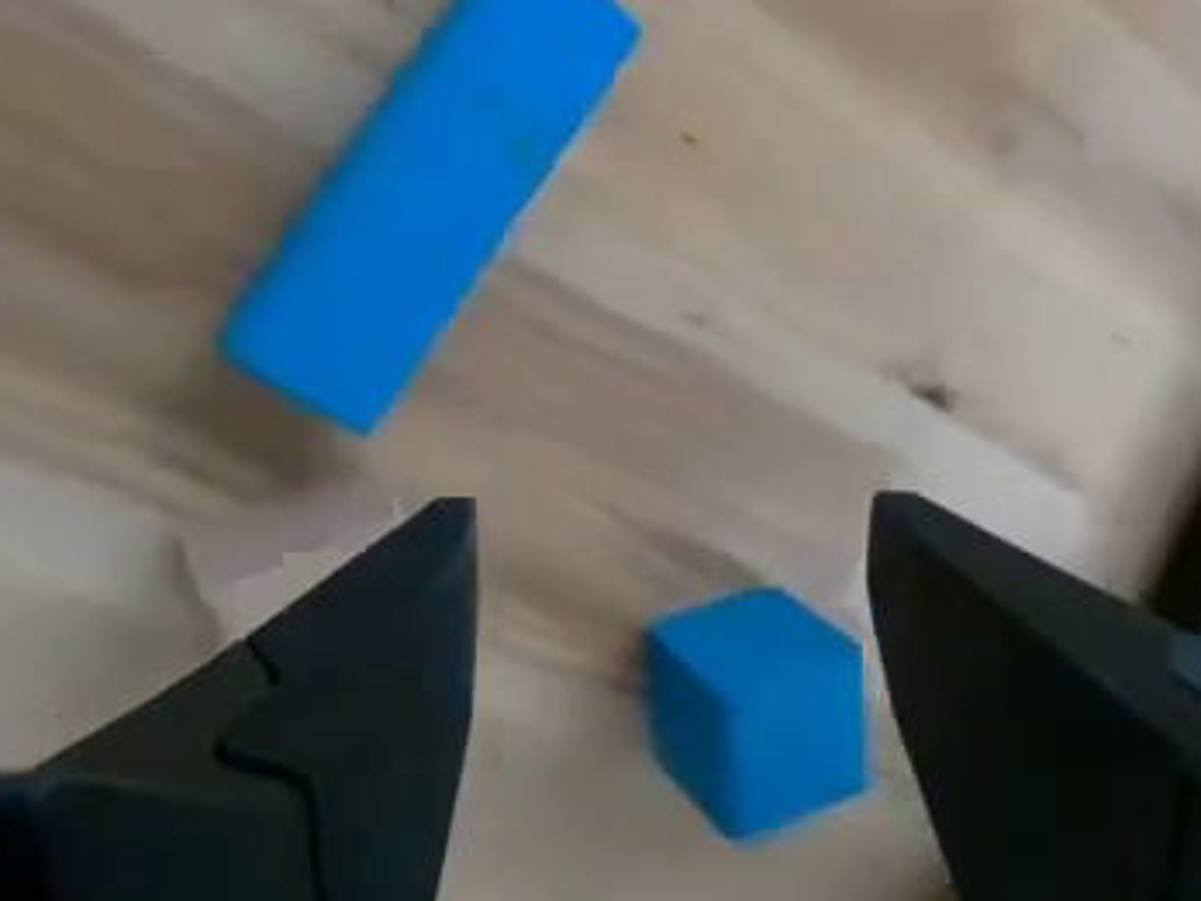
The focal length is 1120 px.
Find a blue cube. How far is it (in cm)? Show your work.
Pixel: (757, 712)
Edges: (731, 596), (789, 827)
Size in pixels = √((789 - 731)² + (827 - 596)²) = 238 px
Real size ≈ 4.2 cm
Depth = focal length × real size / size in pixels = 1120 × 4.2 / 238 = 19.8 cm
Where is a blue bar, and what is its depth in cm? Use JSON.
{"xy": [433, 174], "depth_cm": 16.5}
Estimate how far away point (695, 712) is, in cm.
19.9
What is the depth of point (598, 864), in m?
0.222
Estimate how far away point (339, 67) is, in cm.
17.1
